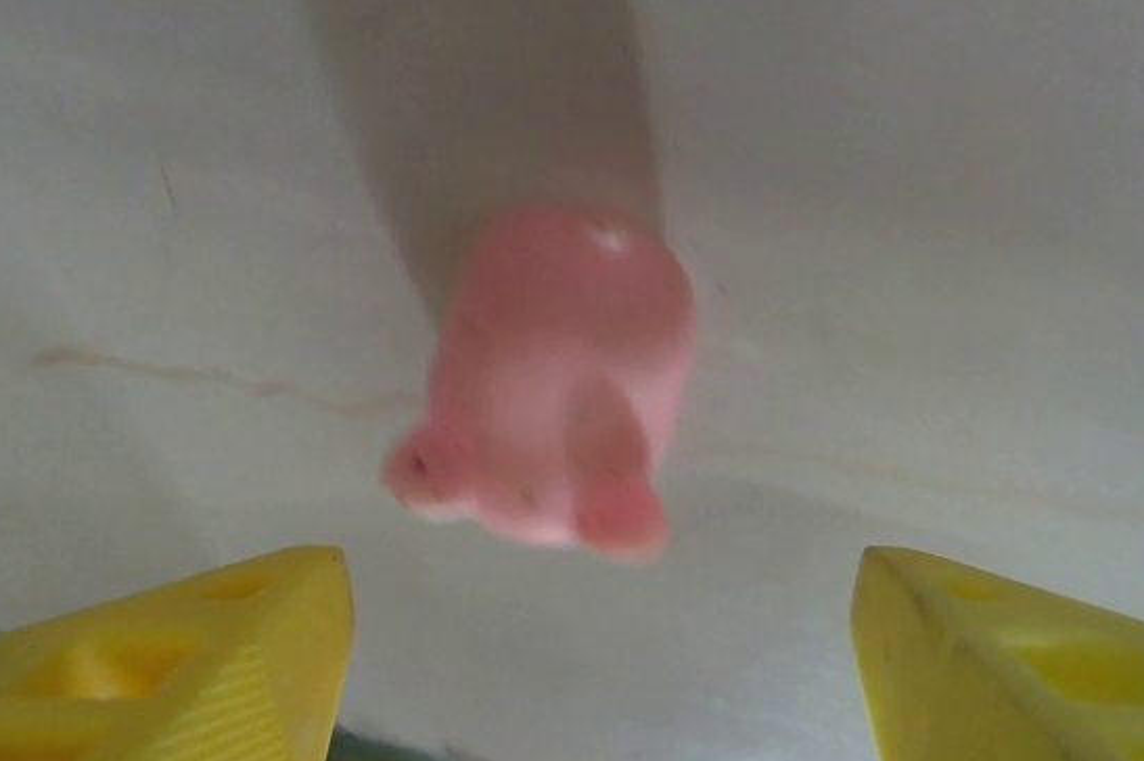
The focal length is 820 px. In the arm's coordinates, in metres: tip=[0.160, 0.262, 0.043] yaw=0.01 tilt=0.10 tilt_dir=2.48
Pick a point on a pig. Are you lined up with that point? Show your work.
Pig: pixel (538, 444)
Going straight down, the gripper lands at: (605, 569)
Gap right in the picture ~ -0.007 m
Gap up in the picture ~ 0.017 m
Picture right, in the arm's axes = (cos(yaw), sin(yaw)) = (cos(0.01), sin(0.01)) = (1.000, 0.010)
Picture up, in the arm's axes = (-sin(yaw), cos(yaw)) = (-0.010, 1.000)
Move = gap right * picture right + gap up * picture up = -0.007 * (1.000, 0.010) + 0.017 * (-0.010, 1.000) = (-0.007, 0.017) m
New position = tip + move = (0.160, 0.262) + (-0.007, 0.017) = (0.153, 0.279) m
Distance to move = sqrt((-0.007)**2 + 0.017**2) = 0.018 m
Lined up (within 0.02 m)? 0.018 < 0.02, so yes
